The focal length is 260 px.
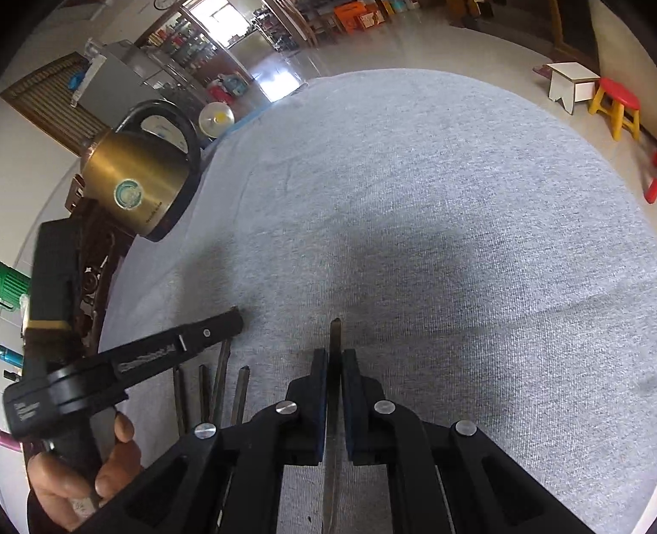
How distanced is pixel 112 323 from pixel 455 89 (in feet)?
2.020

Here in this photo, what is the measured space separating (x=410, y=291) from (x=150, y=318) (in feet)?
0.988

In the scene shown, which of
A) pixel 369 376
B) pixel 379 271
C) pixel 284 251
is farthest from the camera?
pixel 284 251

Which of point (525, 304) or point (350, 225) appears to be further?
point (350, 225)

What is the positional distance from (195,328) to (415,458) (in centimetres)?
14.1

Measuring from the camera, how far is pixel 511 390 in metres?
0.085

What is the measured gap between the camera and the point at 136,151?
26.8 cm

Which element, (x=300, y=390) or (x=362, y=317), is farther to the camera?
(x=362, y=317)

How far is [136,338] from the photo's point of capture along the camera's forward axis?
27.3 cm

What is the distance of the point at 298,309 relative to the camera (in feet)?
0.527

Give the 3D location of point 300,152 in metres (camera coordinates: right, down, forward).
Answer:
(-0.028, -0.115, 0.243)

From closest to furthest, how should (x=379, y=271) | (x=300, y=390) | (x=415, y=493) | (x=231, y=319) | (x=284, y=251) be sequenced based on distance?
1. (x=415, y=493)
2. (x=300, y=390)
3. (x=379, y=271)
4. (x=231, y=319)
5. (x=284, y=251)

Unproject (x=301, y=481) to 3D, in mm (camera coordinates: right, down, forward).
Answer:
(-16, 118, 109)

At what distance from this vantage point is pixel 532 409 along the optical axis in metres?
0.076

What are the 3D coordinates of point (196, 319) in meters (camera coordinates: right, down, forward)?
(-0.119, 0.046, 0.212)

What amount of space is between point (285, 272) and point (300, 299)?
0.085ft

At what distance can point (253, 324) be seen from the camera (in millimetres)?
175

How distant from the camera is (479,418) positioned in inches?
3.43

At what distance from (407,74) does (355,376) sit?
1.005ft

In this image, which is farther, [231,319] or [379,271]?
[231,319]

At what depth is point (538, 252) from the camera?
103 millimetres

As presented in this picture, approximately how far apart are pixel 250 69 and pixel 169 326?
14.657 feet

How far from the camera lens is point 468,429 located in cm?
6.1
